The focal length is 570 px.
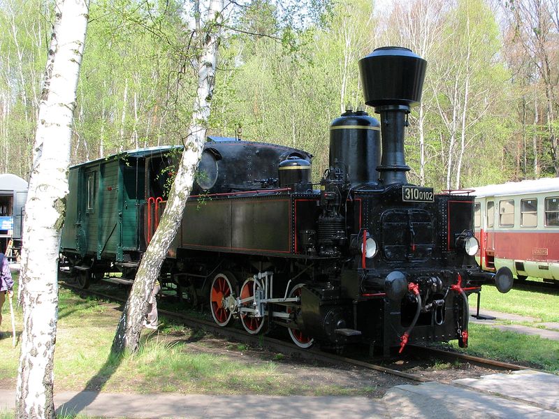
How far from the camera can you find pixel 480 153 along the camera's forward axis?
28.9m

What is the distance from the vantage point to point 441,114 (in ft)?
82.6

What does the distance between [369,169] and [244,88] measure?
2019 cm

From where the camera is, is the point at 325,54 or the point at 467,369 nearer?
the point at 467,369

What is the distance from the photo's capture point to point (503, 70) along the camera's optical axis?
26.1 m

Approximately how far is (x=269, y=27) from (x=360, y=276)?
12.4 feet

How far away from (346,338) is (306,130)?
722 inches

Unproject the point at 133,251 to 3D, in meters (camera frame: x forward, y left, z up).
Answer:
(11.31, 2.90, -0.84)

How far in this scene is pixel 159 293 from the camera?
40.6 feet

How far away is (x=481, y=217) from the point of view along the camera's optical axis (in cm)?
1733

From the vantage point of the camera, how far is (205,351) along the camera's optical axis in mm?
7582

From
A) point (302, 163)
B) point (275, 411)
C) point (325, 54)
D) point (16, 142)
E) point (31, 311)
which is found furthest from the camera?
point (16, 142)

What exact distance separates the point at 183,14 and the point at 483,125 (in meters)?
21.0

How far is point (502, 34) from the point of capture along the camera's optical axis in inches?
969

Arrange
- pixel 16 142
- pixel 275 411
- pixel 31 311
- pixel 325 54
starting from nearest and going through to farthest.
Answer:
pixel 31 311
pixel 275 411
pixel 325 54
pixel 16 142

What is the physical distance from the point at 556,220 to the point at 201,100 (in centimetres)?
1080

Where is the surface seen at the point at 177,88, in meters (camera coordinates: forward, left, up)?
(7.73, 1.39, 1.65)

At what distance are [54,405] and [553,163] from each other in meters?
30.6

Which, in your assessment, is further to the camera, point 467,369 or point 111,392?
point 467,369

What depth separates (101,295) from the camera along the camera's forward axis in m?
12.8

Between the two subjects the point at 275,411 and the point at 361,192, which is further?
the point at 361,192

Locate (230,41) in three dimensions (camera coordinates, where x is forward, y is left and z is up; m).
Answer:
(7.42, 0.63, 2.20)

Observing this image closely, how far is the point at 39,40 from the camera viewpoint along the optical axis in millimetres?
28422
